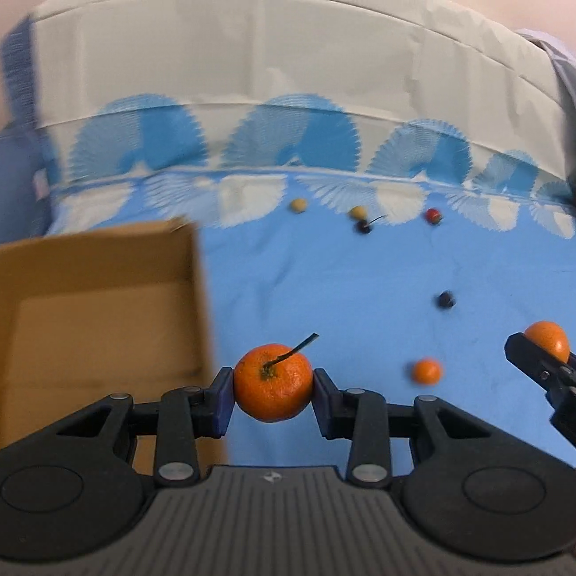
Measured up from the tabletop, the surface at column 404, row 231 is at 0.0 cm.
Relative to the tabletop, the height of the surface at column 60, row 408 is 3.7 cm.
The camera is 37.6 cm above the tabletop.
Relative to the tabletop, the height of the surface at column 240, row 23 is 28.9 cm.
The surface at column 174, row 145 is 7.5 cm above the tabletop.
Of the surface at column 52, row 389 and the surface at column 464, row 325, the surface at column 52, row 389 is higher.
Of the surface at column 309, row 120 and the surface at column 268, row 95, the surface at column 268, row 95 is higher.
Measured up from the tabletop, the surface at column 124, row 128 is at 12.0 cm.
